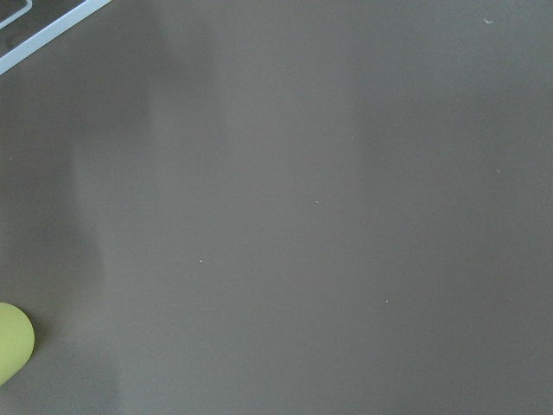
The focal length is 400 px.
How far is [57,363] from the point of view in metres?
0.307

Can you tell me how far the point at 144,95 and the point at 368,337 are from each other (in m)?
0.257

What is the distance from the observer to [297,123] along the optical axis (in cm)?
31.6

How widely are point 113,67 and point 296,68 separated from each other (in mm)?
144

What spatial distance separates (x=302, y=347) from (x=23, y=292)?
0.219 m

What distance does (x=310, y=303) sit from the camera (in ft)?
1.024

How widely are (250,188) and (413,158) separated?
131mm

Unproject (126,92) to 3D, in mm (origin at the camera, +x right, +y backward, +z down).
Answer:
(-117, -314, -91)

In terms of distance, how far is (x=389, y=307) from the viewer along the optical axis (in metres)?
0.313

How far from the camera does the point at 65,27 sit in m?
0.329

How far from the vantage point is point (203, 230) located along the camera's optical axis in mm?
312

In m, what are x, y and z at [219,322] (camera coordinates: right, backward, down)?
(-0.045, -0.310, 0.087)

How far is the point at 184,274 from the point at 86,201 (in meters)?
0.095

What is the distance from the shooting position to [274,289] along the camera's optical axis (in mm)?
312

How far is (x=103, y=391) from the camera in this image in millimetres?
307

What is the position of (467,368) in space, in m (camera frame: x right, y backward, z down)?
(0.148, -0.312, 0.124)

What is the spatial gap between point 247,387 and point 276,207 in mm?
140

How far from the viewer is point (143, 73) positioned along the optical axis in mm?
315
